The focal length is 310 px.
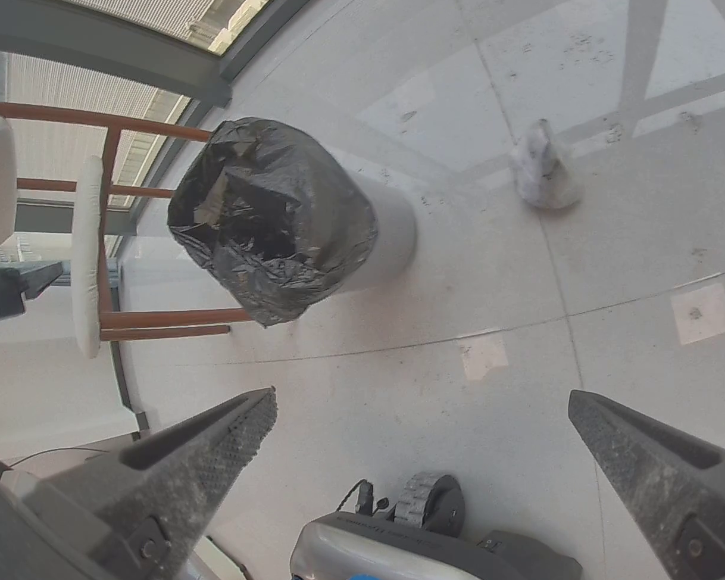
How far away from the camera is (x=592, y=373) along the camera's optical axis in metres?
0.345

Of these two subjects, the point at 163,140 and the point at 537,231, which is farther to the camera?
the point at 163,140

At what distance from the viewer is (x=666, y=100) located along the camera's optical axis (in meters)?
0.231

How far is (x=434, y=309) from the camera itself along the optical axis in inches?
19.67

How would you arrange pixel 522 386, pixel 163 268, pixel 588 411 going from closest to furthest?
pixel 588 411 → pixel 522 386 → pixel 163 268

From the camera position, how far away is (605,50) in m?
0.269

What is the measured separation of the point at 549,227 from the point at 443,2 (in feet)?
1.579

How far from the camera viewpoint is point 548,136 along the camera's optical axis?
0.277 m

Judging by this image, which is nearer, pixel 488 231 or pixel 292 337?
pixel 488 231

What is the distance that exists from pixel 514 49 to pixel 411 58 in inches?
8.01

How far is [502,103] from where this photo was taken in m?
0.385

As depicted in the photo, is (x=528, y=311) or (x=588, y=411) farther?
(x=528, y=311)

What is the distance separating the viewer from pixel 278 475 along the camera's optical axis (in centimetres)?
90.1

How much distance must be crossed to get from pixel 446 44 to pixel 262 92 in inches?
23.82

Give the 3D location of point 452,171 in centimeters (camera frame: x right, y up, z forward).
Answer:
(14.1, 18.9, 45.3)

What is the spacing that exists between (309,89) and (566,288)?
0.713 metres

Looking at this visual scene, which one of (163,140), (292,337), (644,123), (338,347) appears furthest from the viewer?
(163,140)

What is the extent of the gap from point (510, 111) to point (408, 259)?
0.963ft

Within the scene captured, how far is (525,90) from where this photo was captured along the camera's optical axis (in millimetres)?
359

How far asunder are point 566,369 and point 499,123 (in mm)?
380

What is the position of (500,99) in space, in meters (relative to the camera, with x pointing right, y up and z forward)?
(0.205, 0.292, 0.387)

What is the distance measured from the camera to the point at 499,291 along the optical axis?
0.425 m

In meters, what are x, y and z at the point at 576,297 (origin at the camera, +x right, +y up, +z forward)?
(0.284, -0.017, 0.352)
